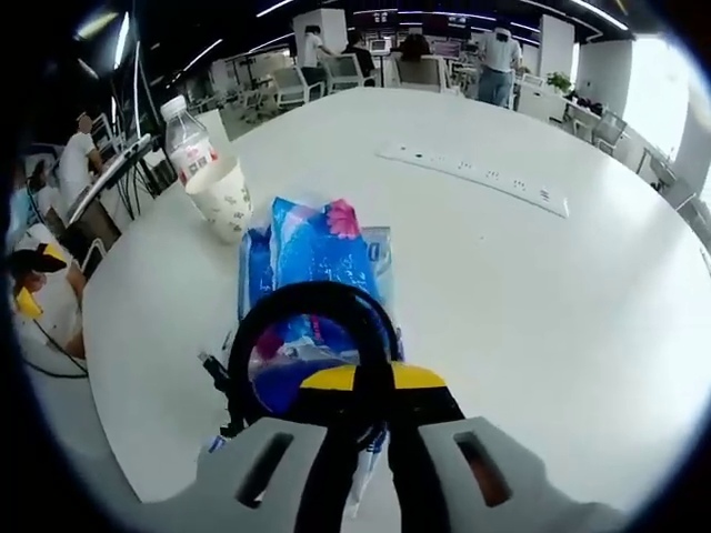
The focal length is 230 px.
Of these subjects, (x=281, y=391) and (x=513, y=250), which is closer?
(x=281, y=391)

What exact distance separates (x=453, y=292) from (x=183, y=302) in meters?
0.26

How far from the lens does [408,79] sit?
155.1cm

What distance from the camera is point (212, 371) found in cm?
13.2

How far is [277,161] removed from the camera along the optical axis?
35.2 cm

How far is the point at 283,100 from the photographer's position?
2439 millimetres

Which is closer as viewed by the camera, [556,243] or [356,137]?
[556,243]

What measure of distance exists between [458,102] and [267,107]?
415.5 centimetres

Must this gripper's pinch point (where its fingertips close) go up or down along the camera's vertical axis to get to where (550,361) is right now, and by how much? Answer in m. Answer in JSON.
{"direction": "down", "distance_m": 0.021}

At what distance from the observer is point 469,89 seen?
212.9 cm

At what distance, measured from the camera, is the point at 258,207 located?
0.27 meters

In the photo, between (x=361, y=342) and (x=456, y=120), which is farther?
(x=456, y=120)

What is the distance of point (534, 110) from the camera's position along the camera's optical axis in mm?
1713

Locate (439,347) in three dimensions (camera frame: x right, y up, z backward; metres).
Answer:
(0.050, -0.059, -0.149)

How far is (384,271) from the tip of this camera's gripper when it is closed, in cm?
6.6

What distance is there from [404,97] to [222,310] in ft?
2.48

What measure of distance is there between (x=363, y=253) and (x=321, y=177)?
0.18m

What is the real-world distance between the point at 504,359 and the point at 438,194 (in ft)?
0.62

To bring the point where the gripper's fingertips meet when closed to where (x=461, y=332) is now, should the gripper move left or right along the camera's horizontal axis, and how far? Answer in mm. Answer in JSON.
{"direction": "right", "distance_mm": 57}

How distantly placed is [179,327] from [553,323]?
1.101ft

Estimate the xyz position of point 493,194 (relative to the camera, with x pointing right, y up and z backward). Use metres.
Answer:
(0.156, 0.080, -0.251)

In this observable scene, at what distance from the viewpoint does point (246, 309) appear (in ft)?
0.51

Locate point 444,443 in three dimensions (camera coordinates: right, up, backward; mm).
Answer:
(22, -50, -47)

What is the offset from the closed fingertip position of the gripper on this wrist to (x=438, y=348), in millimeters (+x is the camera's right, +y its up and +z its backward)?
(38, -5, -20)

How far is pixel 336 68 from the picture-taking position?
2.11 m

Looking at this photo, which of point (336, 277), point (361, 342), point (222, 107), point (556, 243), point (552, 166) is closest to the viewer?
point (361, 342)

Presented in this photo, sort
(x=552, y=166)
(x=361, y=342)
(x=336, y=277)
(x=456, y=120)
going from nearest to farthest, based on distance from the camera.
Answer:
(x=361, y=342) < (x=336, y=277) < (x=552, y=166) < (x=456, y=120)
